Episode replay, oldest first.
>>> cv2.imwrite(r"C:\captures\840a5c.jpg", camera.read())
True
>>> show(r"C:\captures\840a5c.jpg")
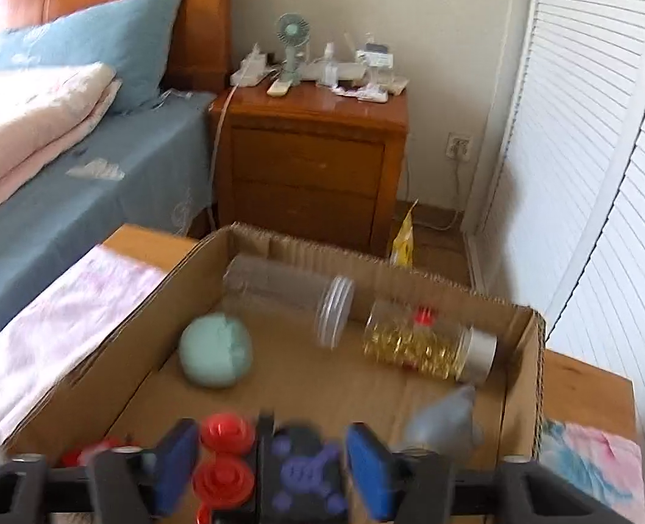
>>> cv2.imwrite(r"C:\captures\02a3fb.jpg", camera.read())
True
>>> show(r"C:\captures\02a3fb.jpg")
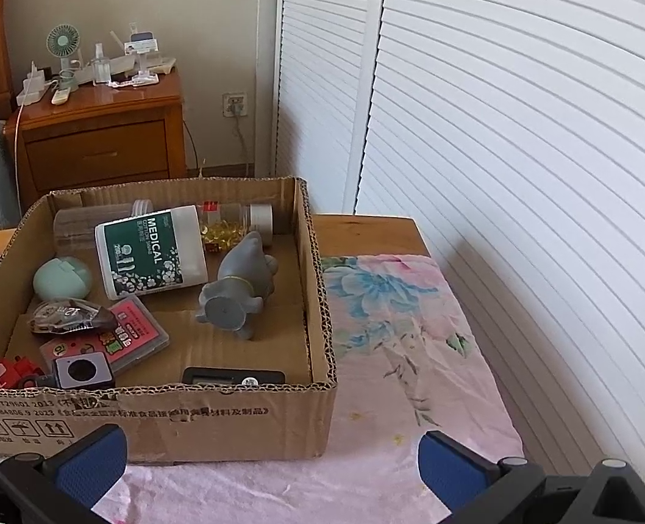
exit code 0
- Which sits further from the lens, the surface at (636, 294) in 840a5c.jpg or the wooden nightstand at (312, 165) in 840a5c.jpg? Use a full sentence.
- Of the wooden nightstand at (312, 165) in 840a5c.jpg and the surface at (636, 294) in 840a5c.jpg, the one farther from the camera is the wooden nightstand at (312, 165) in 840a5c.jpg.
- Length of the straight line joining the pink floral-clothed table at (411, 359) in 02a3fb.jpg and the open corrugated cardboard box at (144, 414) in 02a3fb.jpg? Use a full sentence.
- Measured point to point, the pink floral-clothed table at (411, 359) in 02a3fb.jpg and the open corrugated cardboard box at (144, 414) in 02a3fb.jpg are 20.7 cm apart.
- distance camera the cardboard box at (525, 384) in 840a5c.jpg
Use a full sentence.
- The cardboard box at (525, 384) in 840a5c.jpg is at a depth of 26.8 cm.
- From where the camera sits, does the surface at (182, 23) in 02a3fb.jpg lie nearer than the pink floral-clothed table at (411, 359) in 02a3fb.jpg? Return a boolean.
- False
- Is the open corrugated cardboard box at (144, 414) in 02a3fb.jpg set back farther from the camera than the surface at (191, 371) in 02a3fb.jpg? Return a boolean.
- False
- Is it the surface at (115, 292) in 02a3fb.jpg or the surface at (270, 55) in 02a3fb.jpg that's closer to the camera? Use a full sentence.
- Of the two, the surface at (115, 292) in 02a3fb.jpg and the surface at (270, 55) in 02a3fb.jpg, the one nearest the camera is the surface at (115, 292) in 02a3fb.jpg.
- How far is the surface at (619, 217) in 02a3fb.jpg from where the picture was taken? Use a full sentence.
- The camera is separated from the surface at (619, 217) in 02a3fb.jpg by 33.5 cm.
